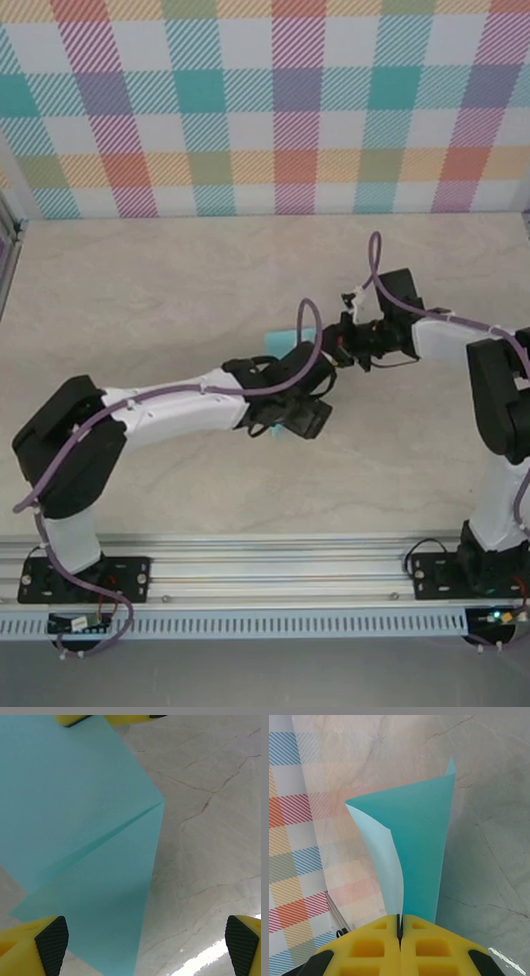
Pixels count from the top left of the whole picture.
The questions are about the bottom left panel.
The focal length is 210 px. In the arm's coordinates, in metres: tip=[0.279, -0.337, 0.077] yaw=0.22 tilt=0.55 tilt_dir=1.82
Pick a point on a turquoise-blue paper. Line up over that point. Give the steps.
Turquoise-blue paper: at (71, 824)
Going straight down, the gripper lands at: (147, 904)
Gap right in the image ≈ -0.054 m
Gap up in the image ≈ 0.057 m
Image right, in the arm's axes = (cos(yaw), sin(yaw)) = (cos(0.22), sin(0.22)) = (0.976, 0.218)
Image up, in the arm's axes = (-sin(yaw), cos(yaw)) = (-0.218, 0.976)
Move = gap right × image right + gap up × image up = -0.054 × (0.976, 0.218) + 0.057 × (-0.218, 0.976) = (-0.065, 0.044) m
New position = tip + move = (0.279, -0.337) + (-0.065, 0.044) = (0.214, -0.293) m
Length of the move = √((-0.065)² + 0.044²) = 0.078 m
Lined up to begin with (within 0.02 m)? 0.078 ≥ 0.02, so no
